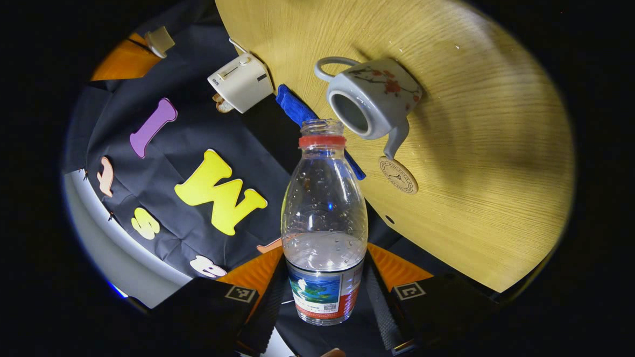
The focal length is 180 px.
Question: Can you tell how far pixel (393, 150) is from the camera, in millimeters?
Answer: 126 millimeters.

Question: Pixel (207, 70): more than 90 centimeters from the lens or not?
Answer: No.

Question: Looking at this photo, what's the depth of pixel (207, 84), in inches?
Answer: 18.3 inches.

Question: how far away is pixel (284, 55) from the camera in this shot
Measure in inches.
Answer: 10.1 inches.

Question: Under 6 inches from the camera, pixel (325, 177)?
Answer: Yes.

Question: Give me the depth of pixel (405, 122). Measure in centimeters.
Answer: 11.1 centimeters.

